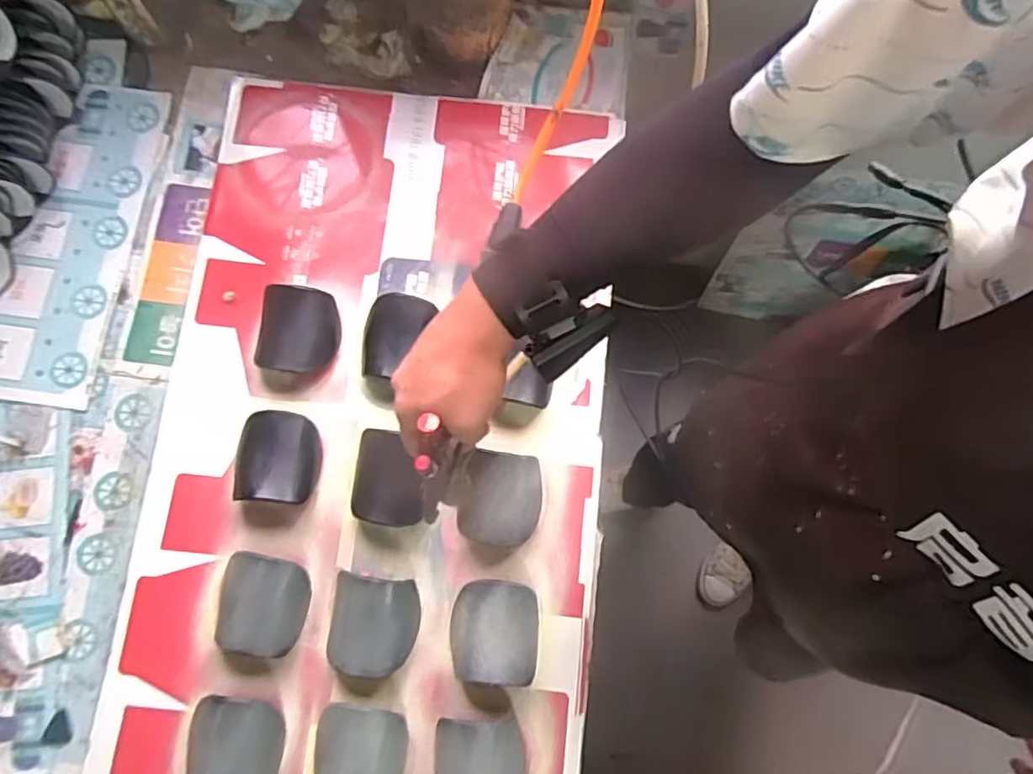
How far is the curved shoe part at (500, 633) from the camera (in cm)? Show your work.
Opposite edges: (494, 579), (494, 687)
Actual size ≈ 10.4 cm
Size in pixels = 687 − 579 = 108 px
Focal length ≈ 630 px
Depth = focal length × actual size ÷ size in pixels = 630 × 10.4 ÷ 108 = 60.7 cm
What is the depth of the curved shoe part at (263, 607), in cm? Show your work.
Opposite edges: (273, 557), (252, 659)
Actual size ≈ 10.3 cm
Size in pixels = √((273 − 252)² + (659 − 557)²) = 104 px
Depth = focal length × actual size ÷ size in pixels = 630 × 10.3 ÷ 104 = 62.4 cm
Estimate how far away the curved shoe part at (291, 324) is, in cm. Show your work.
Opposite edges: (297, 285), (297, 374)
Actual size ≈ 9.8 cm
Size in pixels = 374 − 285 = 89 px
Depth = focal length × actual size ÷ size in pixels = 630 × 9.8 ÷ 89 = 69.4 cm
